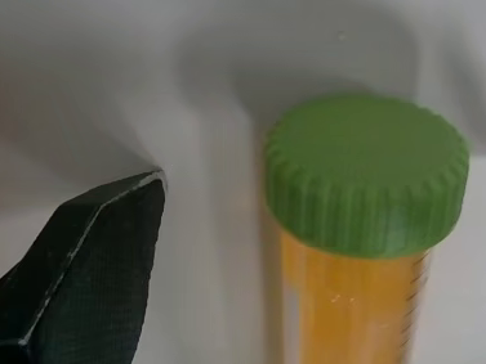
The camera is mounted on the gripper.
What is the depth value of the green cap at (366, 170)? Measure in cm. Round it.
The depth is 8 cm.
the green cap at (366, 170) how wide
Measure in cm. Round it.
Around 3 cm across.
